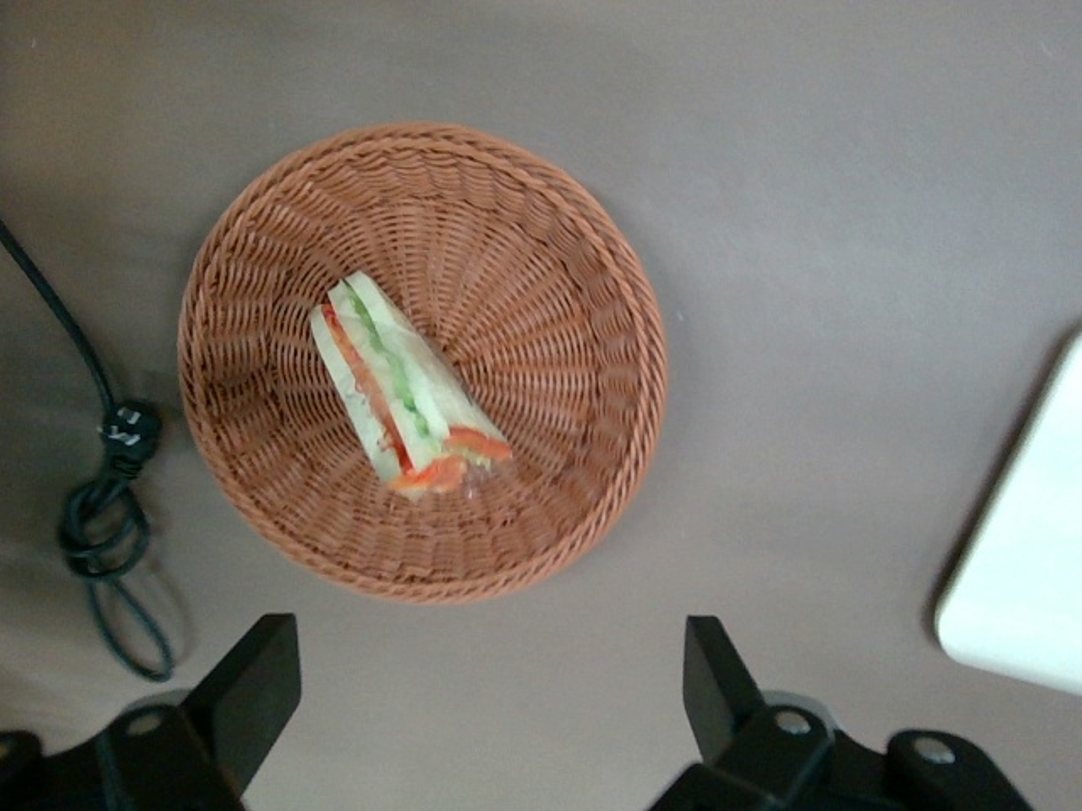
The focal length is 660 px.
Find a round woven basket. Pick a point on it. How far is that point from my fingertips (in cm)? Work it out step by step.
Where the fingertips would meet: at (496, 624), depth ≈ 16.3 cm
Round woven basket: at (289, 222), depth ≈ 38.7 cm
Forward = object depth − fingertip depth = 38.7 − 16.3 = 22.4 cm
Right of the fingertips ≈ -13.9 cm
Down from the fingertips ≈ -16.6 cm
Total distance = √(forward² + right² + down²) = √(22.4² + (-13.9)² + (-16.6)²) = 31.2 cm
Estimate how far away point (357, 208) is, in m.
0.404
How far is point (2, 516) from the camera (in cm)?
47.6
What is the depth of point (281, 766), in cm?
53.5
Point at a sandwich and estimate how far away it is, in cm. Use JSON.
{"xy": [403, 408], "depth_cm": 34.0}
